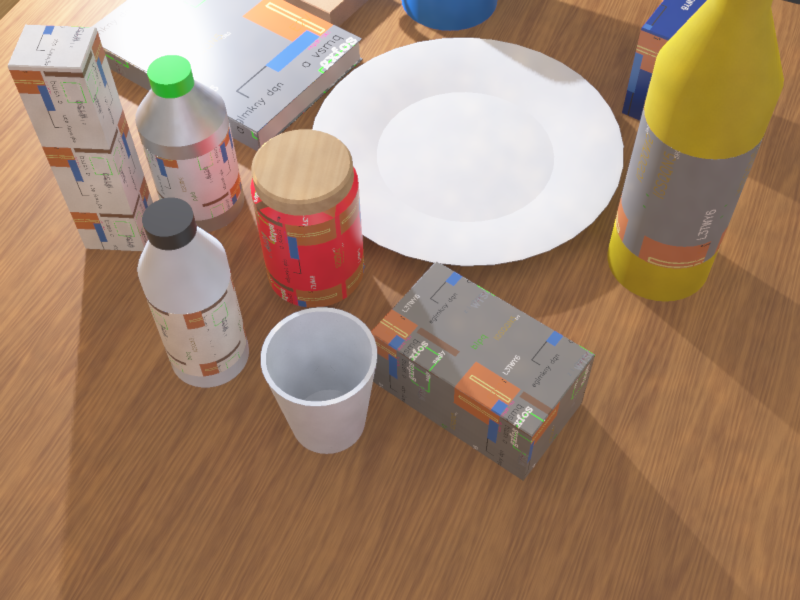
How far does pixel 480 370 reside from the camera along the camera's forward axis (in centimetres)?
63.0

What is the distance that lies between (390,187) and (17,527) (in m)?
0.368

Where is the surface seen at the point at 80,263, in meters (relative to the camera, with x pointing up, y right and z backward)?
(0.028, -0.242, -0.762)

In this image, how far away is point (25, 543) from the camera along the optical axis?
0.634 metres

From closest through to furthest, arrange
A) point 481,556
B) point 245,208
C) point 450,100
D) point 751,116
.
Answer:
1. point 751,116
2. point 481,556
3. point 245,208
4. point 450,100

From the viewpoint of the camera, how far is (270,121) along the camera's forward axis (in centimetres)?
82.1

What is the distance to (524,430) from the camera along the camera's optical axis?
1.987 ft

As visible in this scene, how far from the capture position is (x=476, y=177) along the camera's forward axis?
0.803 meters

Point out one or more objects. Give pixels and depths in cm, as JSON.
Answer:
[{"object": "jar", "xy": [308, 217], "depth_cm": 65.3}, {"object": "box", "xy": [83, 132], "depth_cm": 66.5}]

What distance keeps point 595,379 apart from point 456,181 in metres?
0.203

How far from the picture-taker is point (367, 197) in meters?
0.783

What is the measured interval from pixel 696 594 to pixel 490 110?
1.396 feet

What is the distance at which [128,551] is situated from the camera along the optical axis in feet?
2.067

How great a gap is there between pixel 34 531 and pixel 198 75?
0.400 m

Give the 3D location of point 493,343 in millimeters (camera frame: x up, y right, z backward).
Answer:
(-28, 60, -642)

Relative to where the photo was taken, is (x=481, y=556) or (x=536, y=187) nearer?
(x=481, y=556)

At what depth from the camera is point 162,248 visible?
1.944ft

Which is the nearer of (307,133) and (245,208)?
(307,133)
